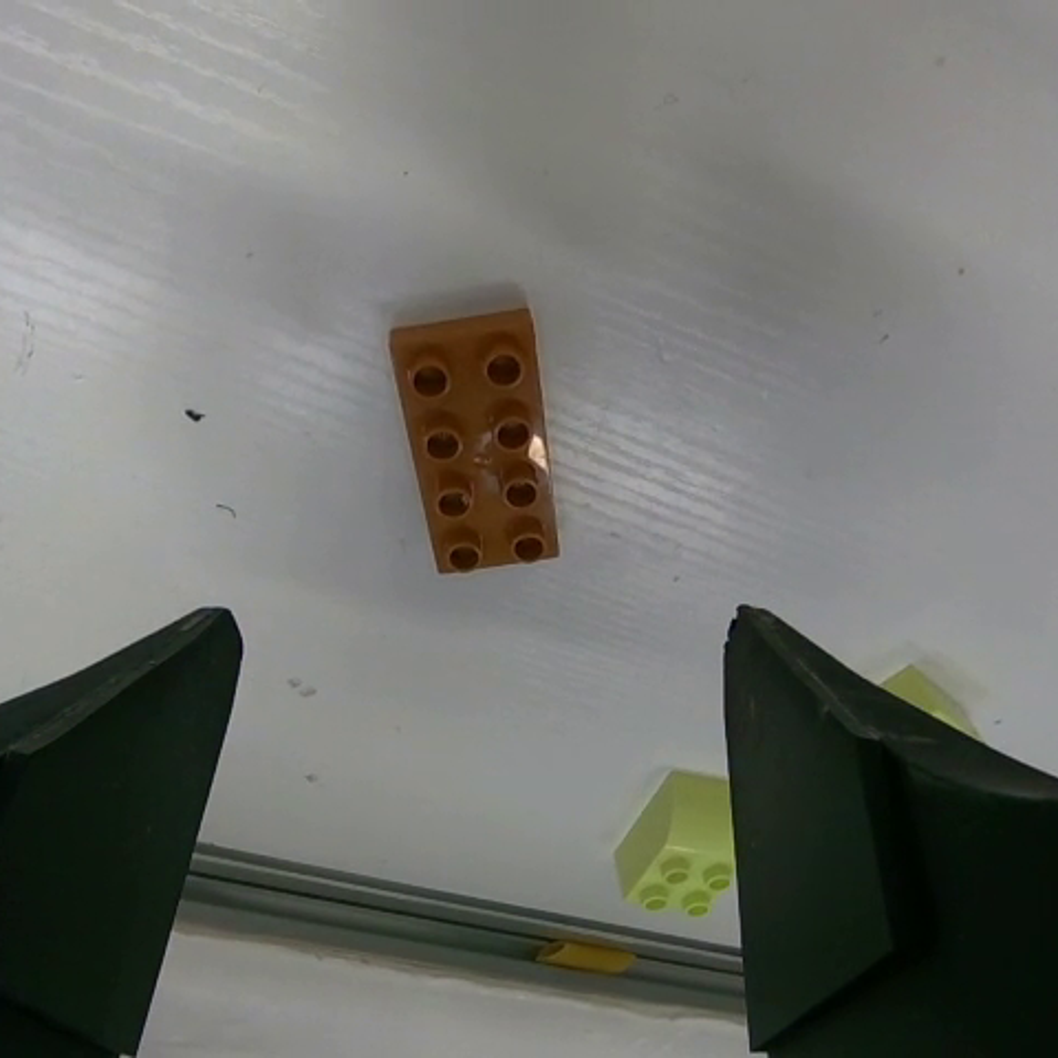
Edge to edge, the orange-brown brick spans 3.0 cm.
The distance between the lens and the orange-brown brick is 18.8 cm.
